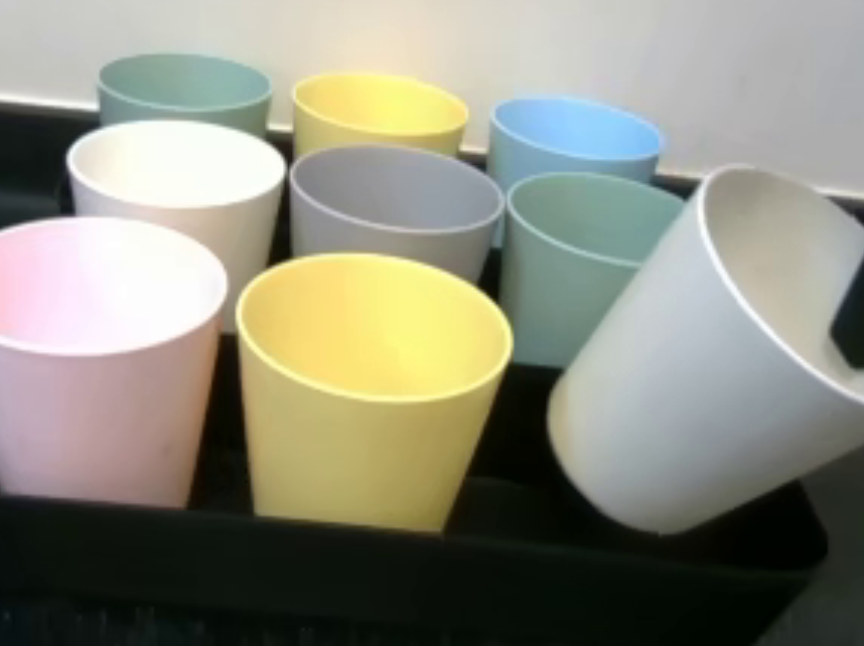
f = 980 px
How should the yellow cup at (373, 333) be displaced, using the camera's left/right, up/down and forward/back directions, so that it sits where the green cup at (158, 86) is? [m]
0.095 left, 0.119 up, 0.133 forward
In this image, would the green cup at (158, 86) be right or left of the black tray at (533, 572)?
left
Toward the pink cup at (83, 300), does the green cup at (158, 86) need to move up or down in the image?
down
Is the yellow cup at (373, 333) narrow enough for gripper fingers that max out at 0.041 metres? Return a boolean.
false
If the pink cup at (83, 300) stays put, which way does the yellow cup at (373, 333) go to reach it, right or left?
left
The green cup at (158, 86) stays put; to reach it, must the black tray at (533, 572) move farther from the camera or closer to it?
farther
